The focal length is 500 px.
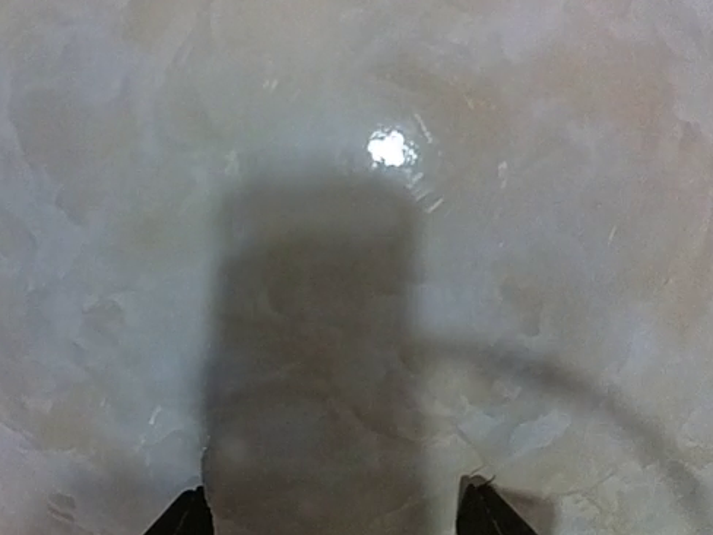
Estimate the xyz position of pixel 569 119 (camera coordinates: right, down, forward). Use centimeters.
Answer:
(4.2, -2.9, 8.9)

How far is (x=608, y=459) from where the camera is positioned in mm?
97

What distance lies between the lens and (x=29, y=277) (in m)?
0.092

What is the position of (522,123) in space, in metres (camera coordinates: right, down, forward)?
(0.032, -0.027, 0.089)

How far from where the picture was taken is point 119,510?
98mm

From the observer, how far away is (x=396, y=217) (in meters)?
0.091

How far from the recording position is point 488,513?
81mm

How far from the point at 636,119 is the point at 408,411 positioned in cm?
7.5

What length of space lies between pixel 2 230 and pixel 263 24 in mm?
72

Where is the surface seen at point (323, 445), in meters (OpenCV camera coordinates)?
(-0.006, 0.036, 0.096)

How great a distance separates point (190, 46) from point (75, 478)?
3.93 inches

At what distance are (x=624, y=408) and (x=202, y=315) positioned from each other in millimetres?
91

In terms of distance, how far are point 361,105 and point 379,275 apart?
0.103 feet

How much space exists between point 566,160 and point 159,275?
0.270 feet

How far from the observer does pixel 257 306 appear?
0.304 ft

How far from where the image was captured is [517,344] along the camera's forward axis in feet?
0.307

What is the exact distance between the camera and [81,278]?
9.2 centimetres

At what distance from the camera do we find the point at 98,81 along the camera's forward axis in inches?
3.45
